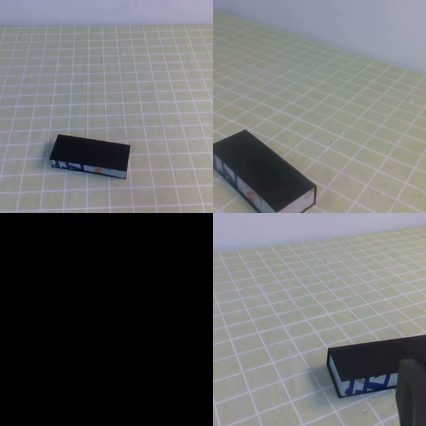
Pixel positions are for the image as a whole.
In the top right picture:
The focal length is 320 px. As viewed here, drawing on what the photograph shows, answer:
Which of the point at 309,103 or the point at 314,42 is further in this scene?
the point at 314,42

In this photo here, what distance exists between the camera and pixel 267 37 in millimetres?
1034

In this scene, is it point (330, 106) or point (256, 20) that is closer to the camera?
point (330, 106)

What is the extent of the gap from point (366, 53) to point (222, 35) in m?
0.462

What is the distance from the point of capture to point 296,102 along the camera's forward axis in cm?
71.1

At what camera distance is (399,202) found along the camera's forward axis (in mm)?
474

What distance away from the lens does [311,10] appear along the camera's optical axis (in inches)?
38.32

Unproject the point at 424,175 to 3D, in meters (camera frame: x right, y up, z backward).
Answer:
(0.173, -0.114, -0.524)

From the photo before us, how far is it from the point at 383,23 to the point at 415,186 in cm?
49.0

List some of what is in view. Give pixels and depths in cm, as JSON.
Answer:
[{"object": "case", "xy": [261, 179], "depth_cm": 45.4}]

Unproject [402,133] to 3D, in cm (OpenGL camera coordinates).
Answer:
(16.2, -5.3, -62.1)

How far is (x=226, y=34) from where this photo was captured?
1049 millimetres

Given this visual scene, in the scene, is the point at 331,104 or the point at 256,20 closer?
the point at 331,104

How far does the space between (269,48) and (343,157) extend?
51.6 cm

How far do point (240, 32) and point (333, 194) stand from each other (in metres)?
0.749

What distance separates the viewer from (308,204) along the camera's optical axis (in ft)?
1.495

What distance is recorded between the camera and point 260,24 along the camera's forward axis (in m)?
1.143

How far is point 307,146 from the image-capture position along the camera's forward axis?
0.583m
